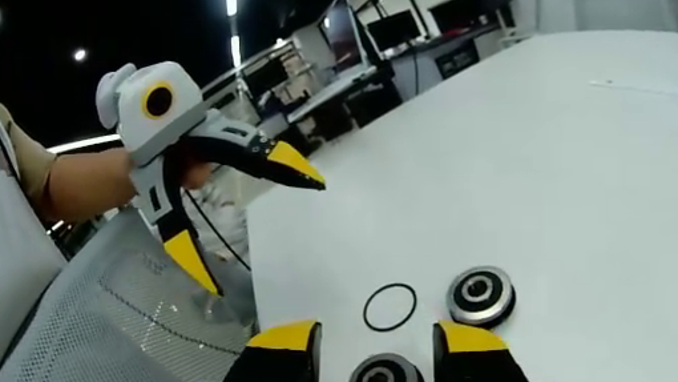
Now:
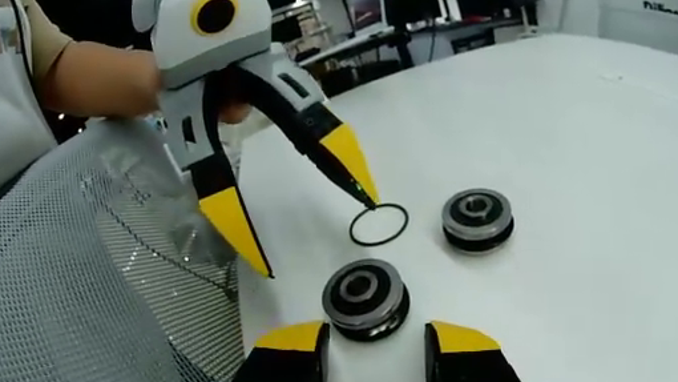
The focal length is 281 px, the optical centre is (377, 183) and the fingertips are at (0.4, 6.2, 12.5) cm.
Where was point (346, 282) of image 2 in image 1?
[367, 378]
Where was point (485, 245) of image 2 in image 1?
[490, 324]
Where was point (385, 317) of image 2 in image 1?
out of view
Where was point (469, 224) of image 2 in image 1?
[473, 309]
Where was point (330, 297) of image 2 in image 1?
out of view
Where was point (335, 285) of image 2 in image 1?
[358, 381]
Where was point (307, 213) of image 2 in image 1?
[321, 288]
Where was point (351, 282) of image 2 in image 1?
[371, 378]
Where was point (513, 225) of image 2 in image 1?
[515, 295]
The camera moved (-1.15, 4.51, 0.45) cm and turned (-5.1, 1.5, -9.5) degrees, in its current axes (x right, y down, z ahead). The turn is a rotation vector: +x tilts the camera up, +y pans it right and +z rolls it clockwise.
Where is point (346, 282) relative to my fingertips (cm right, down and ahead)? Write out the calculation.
Match in image 1: (367, 378)
Lens distortion: too large to triangulate
Depth ≈ 13.5 cm
Right of the camera ≈ -1.5 cm
Down from the camera ≈ 5.0 cm
From the fingertips = (right, down, depth) − fingertips = (-1.5, 5.0, 13.5) − (0.4, 6.2, 12.5) = (-1.9, -1.2, 1.0) cm
Between the fingers? maybe
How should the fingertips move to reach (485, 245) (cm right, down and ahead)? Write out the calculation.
Match in image 1: (490, 324)
Lens distortion: too large to triangulate
Depth ≈ 14.3 cm
Right of the camera ≈ 6.0 cm
Down from the camera ≈ 3.4 cm
From the fingertips = (right, down, depth) − fingertips = (6.0, 3.4, 14.3) − (0.4, 6.2, 12.5) = (5.6, -2.8, 1.8) cm
Between the fingers? no
